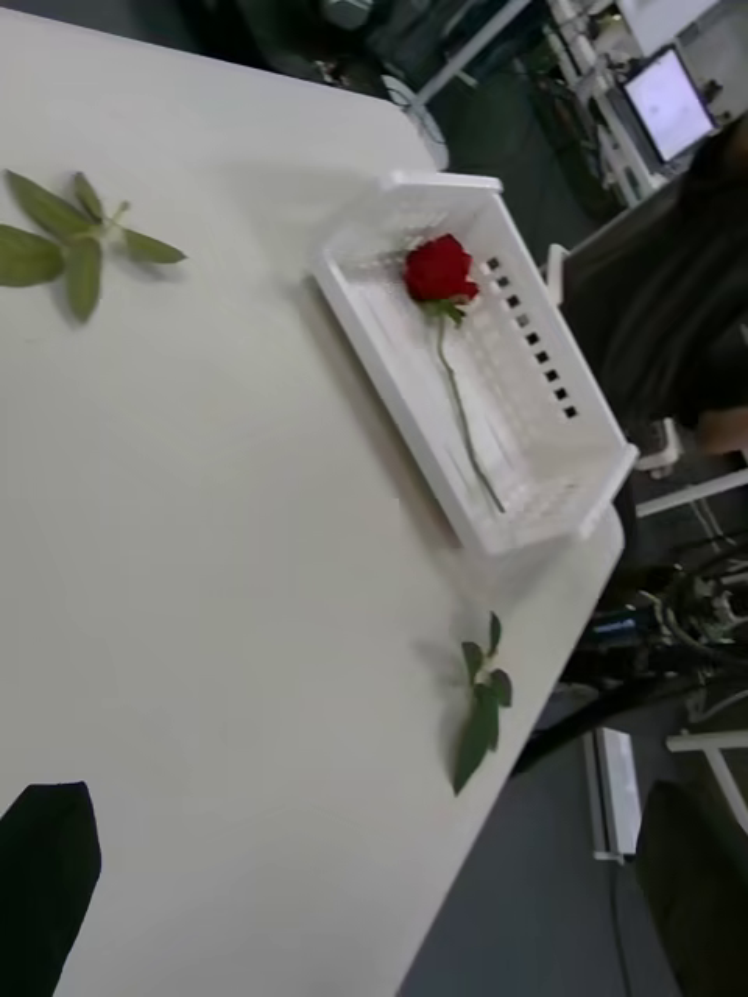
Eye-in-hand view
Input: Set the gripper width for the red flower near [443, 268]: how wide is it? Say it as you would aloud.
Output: Eight centimetres.
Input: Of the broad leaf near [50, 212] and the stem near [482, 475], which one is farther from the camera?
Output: The stem.
